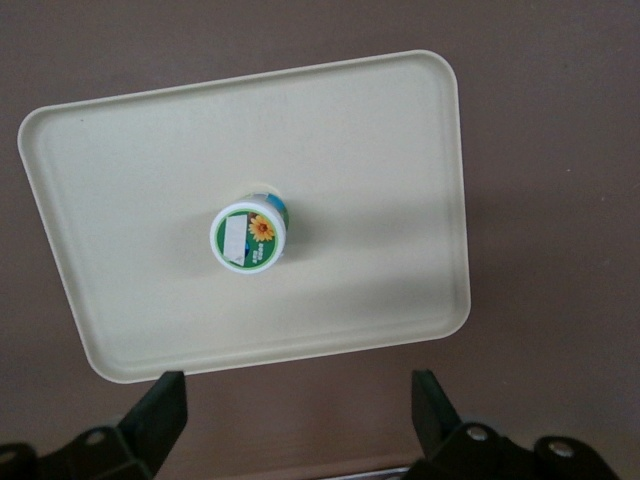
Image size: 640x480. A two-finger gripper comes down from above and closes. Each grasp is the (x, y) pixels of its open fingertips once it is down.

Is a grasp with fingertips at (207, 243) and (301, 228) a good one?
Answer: Yes

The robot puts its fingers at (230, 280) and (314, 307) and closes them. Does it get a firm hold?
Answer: No

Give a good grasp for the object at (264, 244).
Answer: [[214, 202], [291, 257]]

